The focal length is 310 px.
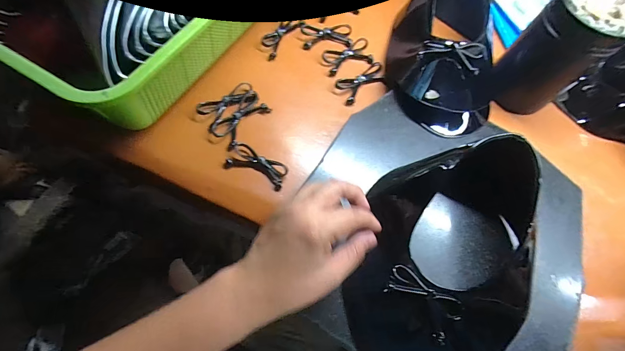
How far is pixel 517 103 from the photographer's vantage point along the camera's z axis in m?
0.443

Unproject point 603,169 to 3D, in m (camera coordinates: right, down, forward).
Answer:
(0.387, -0.008, 0.415)

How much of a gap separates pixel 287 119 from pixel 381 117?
0.122 metres

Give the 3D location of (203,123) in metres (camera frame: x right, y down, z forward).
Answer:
(-0.137, -0.066, 0.392)

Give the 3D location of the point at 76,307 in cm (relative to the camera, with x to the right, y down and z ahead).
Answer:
(-64.5, 36.3, 85.5)

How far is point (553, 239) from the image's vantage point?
35.3cm

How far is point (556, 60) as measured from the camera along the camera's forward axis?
14.72 inches

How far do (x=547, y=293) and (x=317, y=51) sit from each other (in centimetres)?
40.8

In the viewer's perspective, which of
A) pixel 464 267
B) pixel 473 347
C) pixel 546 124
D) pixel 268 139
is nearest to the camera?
pixel 473 347

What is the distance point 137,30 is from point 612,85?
0.632m

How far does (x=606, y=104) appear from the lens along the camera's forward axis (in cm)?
46.3

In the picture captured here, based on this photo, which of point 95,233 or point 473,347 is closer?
point 473,347

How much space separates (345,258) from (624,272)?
0.359m

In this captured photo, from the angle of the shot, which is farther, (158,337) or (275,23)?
(275,23)

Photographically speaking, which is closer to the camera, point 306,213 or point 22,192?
point 306,213

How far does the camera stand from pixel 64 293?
0.830 metres

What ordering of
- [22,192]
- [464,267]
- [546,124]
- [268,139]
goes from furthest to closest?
1. [22,192]
2. [546,124]
3. [268,139]
4. [464,267]

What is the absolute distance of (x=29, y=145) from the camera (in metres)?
0.803

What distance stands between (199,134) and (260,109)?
83mm

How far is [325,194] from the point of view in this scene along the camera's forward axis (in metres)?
0.267

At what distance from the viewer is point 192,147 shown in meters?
0.383

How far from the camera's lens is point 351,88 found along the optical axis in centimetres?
43.5
